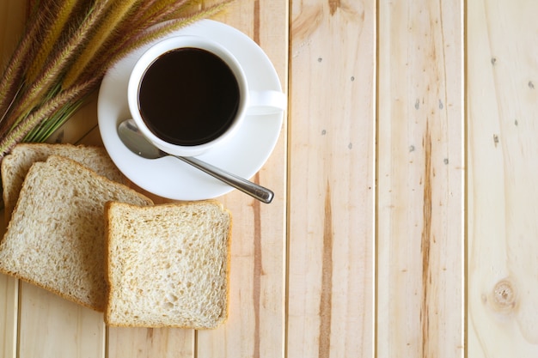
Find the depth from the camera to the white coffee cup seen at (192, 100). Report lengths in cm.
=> 62.6 centimetres
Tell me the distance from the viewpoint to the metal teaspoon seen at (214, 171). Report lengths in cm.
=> 63.6 centimetres
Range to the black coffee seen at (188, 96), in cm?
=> 62.6 centimetres
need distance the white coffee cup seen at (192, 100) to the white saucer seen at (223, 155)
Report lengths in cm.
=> 5.2 centimetres
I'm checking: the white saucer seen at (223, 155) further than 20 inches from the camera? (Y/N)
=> Y
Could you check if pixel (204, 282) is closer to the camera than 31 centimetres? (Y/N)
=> N
